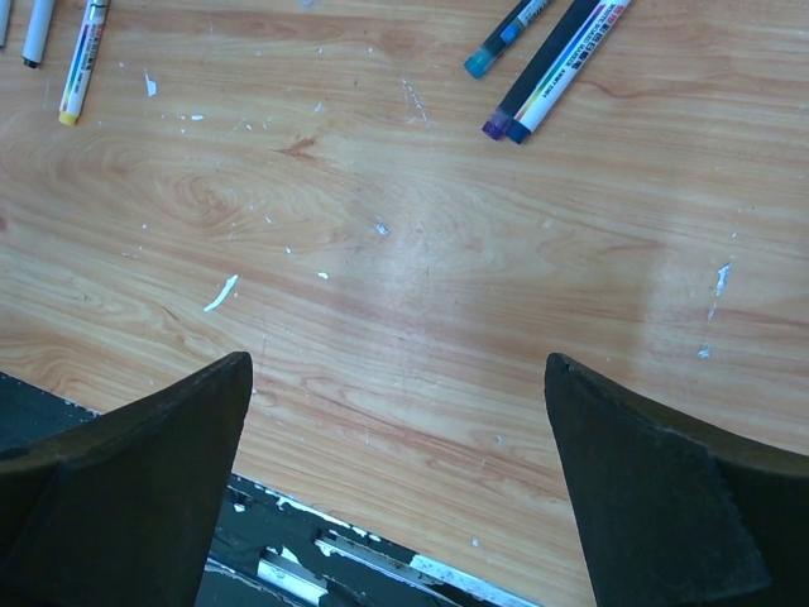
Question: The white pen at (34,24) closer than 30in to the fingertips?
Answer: Yep

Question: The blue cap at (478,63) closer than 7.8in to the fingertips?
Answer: Yep

